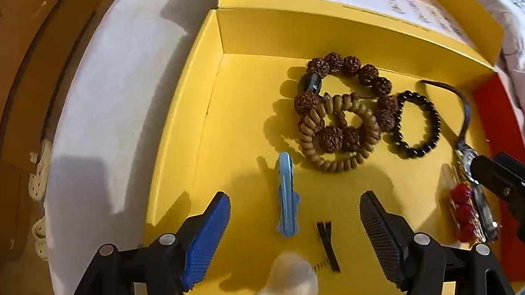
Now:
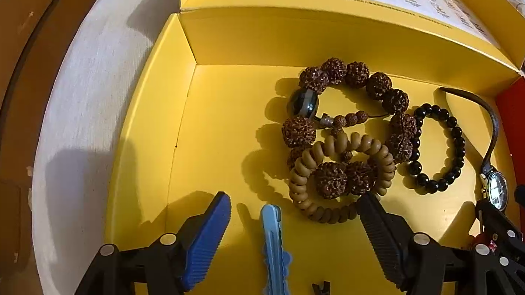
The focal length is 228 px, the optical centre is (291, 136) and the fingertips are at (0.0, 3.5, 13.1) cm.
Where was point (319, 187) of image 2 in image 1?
[322, 143]
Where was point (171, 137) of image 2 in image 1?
[203, 108]
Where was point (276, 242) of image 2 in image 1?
[288, 185]
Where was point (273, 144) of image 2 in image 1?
[287, 113]
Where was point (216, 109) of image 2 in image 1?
[240, 87]
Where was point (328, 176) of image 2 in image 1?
[329, 133]
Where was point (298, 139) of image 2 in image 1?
[306, 107]
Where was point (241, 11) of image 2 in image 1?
[264, 13]
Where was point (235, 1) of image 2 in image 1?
[260, 4]
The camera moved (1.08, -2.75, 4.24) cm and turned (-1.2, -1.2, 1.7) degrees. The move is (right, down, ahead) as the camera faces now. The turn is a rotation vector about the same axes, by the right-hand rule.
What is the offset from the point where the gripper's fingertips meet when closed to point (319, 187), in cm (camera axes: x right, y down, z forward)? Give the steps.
Match in image 1: (322, 143)
Lens distortion: small
With the camera's turn undone = (322, 143) rotated by (1.2, 1.2, -1.7) degrees = (327, 137)
Parallax in y = 137 − 187 = -50 px
Pixels from centre = 137 − 136 = 1 px
Depth = (focal length × move down − pixels from centre × move ahead) ÷ parallax = (228 × (-2.75) − 1 × 4.24) ÷ (-50) = (-627 − 4.24) ÷ (-50) = -631.24 ÷ (-50) = 12.6 cm
Right of the camera = (x − centre x) × depth ÷ focal length = (319 − 291) × 12.6 ÷ 228 = 1.5 cm
Down from the camera = (y − centre y) × depth ÷ focal length = (187 − 136) × 12.6 ÷ 228 = 2.8 cm
Offset = (right, down, depth) − fingertips = (1.5, 2.8, 12.6) − (0.0, 3.5, 13.1) = (1.5, -0.7, -0.5) cm
Would the fingertips close on that exact spot? yes
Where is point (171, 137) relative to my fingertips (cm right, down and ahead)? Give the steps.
Match in image 1: (203, 108)
Lens distortion: too large to triangulate
Estimated depth ≈ 13.3 cm
Right of the camera ≈ -7.7 cm
Down from the camera ≈ 0.1 cm
Offset = (right, down, depth) − fingertips = (-7.7, 0.1, 13.3) − (0.0, 3.5, 13.1) = (-7.7, -3.4, 0.2) cm
Would the fingertips close on that exact spot? no
